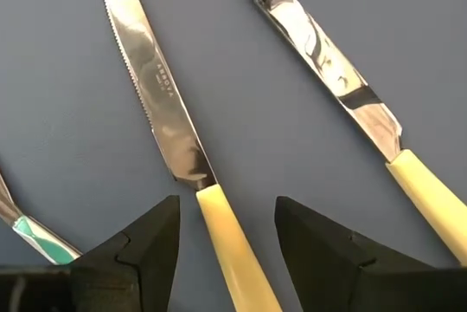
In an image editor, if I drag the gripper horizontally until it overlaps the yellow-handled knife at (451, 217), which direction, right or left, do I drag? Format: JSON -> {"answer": "right"}
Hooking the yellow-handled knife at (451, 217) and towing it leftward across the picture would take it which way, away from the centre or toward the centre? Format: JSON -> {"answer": "toward the centre"}
